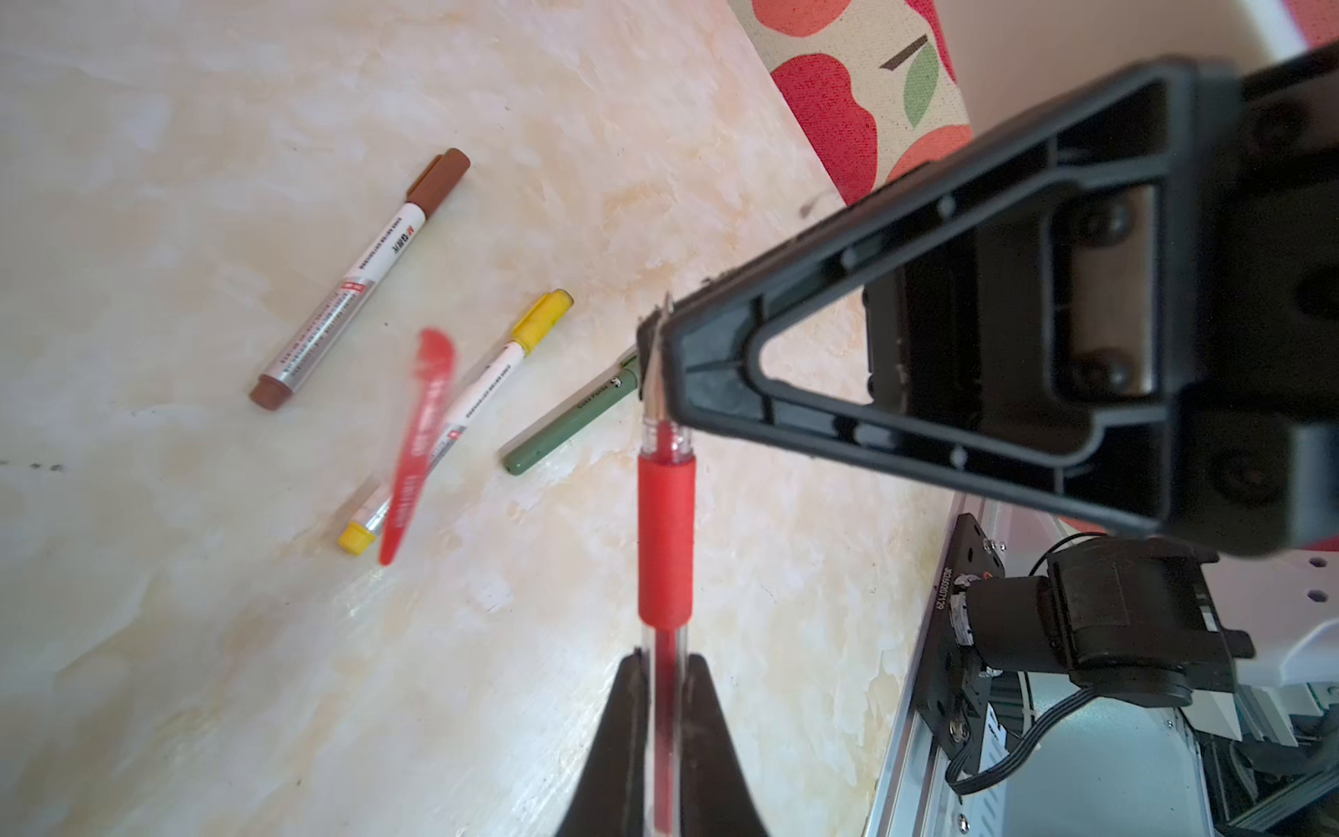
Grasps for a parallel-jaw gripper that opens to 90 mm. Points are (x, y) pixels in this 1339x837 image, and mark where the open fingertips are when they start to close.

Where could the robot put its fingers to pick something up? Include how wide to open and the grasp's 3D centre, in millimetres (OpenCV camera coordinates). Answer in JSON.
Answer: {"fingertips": [[443, 374], [504, 423]], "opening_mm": 32, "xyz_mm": [-82, -4, 207]}

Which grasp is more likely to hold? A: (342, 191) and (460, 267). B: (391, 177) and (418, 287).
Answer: A

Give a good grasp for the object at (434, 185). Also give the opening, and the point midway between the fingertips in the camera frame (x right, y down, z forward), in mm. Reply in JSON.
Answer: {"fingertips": [[339, 239], [416, 286]], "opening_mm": 32, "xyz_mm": [-120, -58, 201]}

